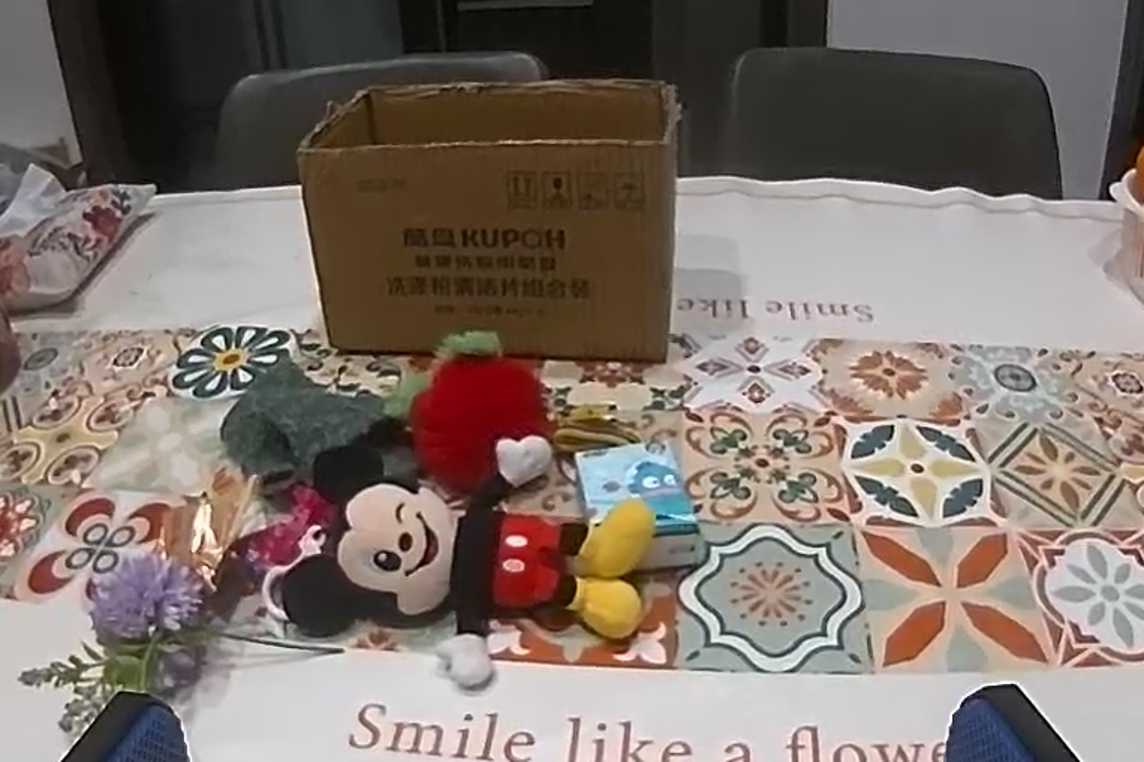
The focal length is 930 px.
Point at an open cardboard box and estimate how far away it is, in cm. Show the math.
Pixel: (497, 216)
Edges: (304, 212), (674, 223)
Apparent size = √((674 - 304)² + (223 - 212)²) = 370 px
Real size ≈ 23.6 cm
Distance = focal length × real size / apparent size = 930 × 23.6 / 370 = 59.3 cm
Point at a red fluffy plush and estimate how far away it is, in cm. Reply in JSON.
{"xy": [478, 410], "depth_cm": 48.7}
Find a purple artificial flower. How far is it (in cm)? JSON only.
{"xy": [145, 605], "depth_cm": 37.5}
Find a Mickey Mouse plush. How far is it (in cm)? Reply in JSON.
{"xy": [460, 545], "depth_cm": 42.2}
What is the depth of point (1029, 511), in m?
0.472
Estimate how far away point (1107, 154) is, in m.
1.554
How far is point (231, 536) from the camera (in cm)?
42.9
